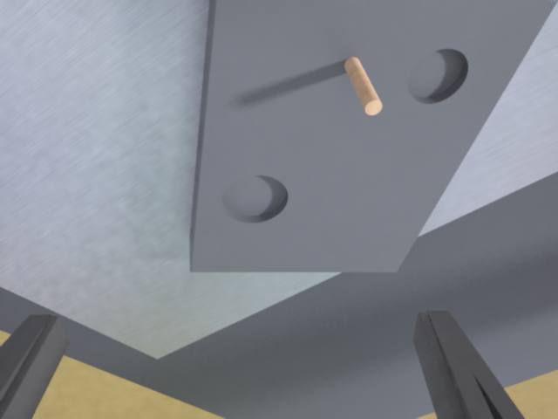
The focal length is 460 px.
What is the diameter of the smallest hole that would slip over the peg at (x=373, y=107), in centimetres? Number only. 0.5
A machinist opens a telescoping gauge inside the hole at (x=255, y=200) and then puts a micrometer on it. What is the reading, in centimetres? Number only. 2.8
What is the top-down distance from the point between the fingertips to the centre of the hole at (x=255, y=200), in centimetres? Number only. 4.8
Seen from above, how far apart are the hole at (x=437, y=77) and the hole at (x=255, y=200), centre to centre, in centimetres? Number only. 8.3
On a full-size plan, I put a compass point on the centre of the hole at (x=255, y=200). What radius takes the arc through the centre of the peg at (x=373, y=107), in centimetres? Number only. 6.8
